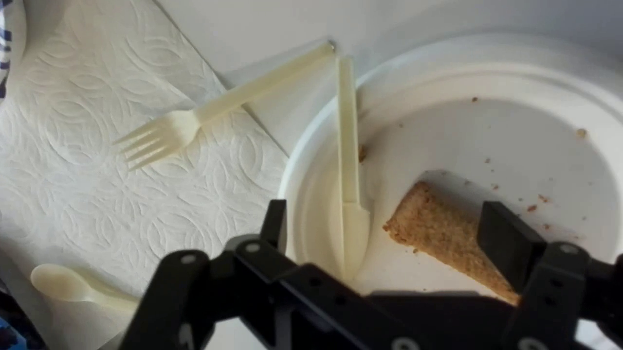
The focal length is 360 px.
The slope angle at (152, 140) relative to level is 2 degrees.
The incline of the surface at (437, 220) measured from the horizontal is 14 degrees.
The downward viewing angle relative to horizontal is 67 degrees.
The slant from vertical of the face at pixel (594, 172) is 69 degrees.
